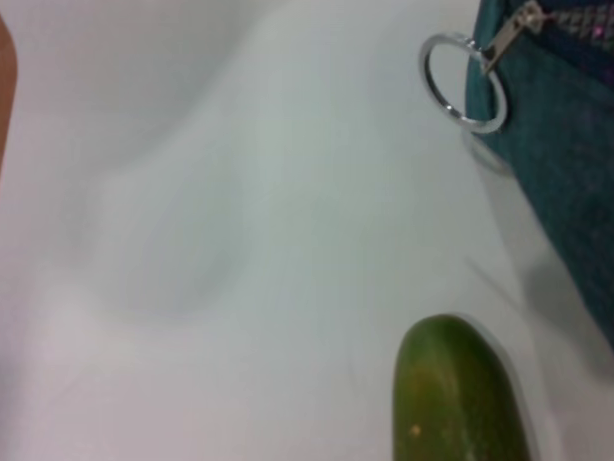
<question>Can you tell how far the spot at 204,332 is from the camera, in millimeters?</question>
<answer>About 216 mm.</answer>
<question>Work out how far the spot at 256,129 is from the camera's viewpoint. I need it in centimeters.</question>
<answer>About 23.3 cm.</answer>
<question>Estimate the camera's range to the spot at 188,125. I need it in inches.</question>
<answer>About 9.3 in.</answer>
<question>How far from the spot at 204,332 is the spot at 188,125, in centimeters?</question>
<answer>About 8.0 cm.</answer>
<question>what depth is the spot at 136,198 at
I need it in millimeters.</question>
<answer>About 229 mm.</answer>
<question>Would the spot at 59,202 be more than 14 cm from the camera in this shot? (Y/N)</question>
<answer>Y.</answer>
